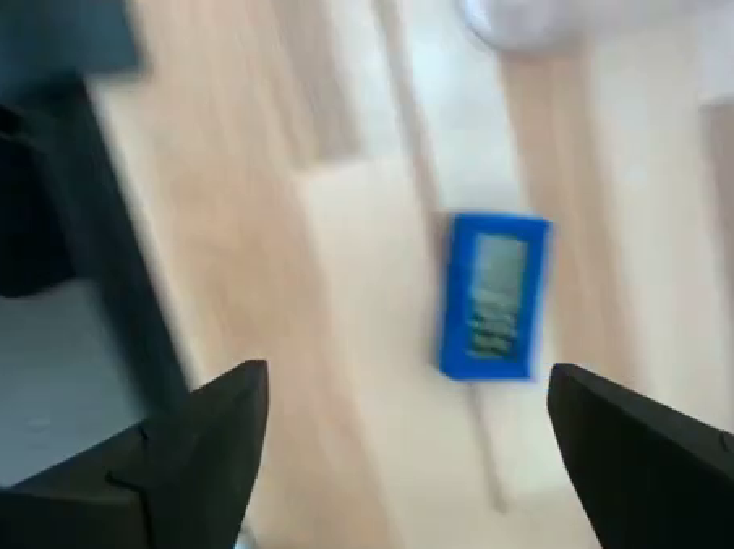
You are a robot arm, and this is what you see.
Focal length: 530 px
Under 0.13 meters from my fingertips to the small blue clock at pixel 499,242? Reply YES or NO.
YES
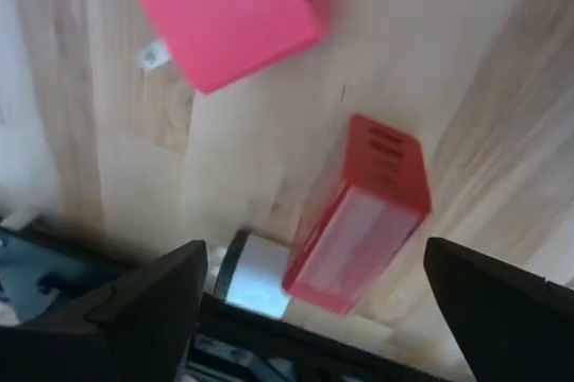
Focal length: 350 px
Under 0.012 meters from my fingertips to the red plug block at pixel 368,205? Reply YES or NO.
NO
